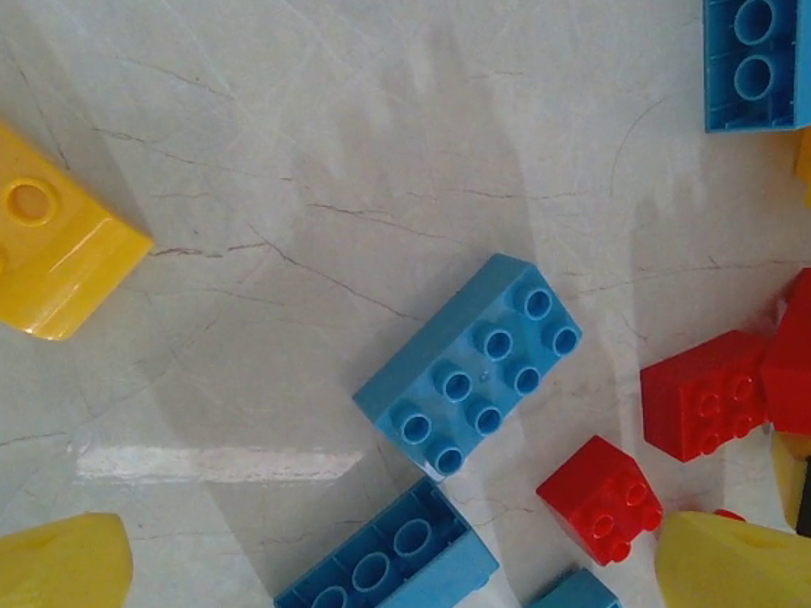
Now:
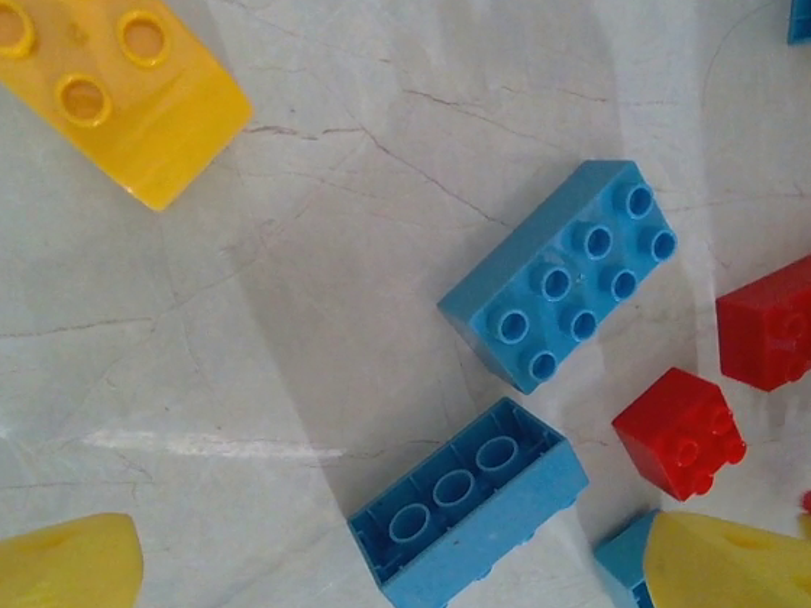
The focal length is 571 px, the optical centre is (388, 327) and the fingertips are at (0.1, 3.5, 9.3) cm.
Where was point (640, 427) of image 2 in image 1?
[561, 497]
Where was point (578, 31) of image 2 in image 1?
[480, 135]
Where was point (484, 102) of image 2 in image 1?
[389, 208]
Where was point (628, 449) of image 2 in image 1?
[553, 514]
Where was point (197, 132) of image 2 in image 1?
[94, 272]
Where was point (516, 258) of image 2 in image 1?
[420, 360]
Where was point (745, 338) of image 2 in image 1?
[664, 409]
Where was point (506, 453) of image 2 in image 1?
[420, 538]
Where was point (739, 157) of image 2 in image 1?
[651, 237]
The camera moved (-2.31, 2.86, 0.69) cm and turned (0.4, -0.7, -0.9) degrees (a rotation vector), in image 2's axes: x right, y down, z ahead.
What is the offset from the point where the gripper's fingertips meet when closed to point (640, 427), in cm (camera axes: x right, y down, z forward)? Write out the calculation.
Match in image 1: (561, 497)
Lens distortion: small
With the camera's turn undone = (561, 497) rotated by (-0.4, 0.7, 0.9) degrees = (566, 505)
Disparity in y = 505 - 427 = 78 px
Pixels from centre = 505 - 327 = 178 px
Depth = (focal length * move down - pixels from centre * move ahead) / disparity = (571 * 2.86 - 178 * 0.69) / 78 = (1633.06 - 122.82) / 78 = 1510.24 / 78 = 19.4 cm
Right of the camera = (x - centre x) * depth / focal length = (640 - 388) * 19.4 / 571 = 8.6 cm
Down from the camera = (y - centre y) * depth / focal length = (427 - 327) * 19.4 / 571 = 3.4 cm
From the fingertips = (right, down, depth) - fingertips = (8.6, 3.4, 19.4) - (0.1, 3.5, 9.3) = (8.5, -0.1, 10.1) cm
Between the fingers? no
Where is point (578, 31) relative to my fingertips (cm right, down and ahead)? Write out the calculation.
Match in image 1: (480, 135)
Lens distortion: small
With the camera's turn undone = (480, 135) rotated by (-0.4, 0.7, 0.9) degrees = (490, 141)
Disparity in y = 141 - 31 = 110 px
Pixels from centre = 141 - 327 = -186 px
Depth = (focal length * move down - pixels from centre * move ahead) / disparity = (571 * 2.86 - (-186) * 0.69) / 110 = (1633.06 - (-128.34)) / 110 = 1761.4 / 110 = 16.0 cm
Right of the camera = (x - centre x) * depth / focal length = (578 - 388) * 16.0 / 571 = 5.3 cm
Down from the camera = (y - centre y) * depth / focal length = (31 - 327) * 16.0 / 571 = -8.3 cm
From the fingertips = (right, down, depth) - fingertips = (5.3, -8.3, 16.0) - (0.1, 3.5, 9.3) = (5.2, -11.8, 6.7) cm
Between the fingers? no
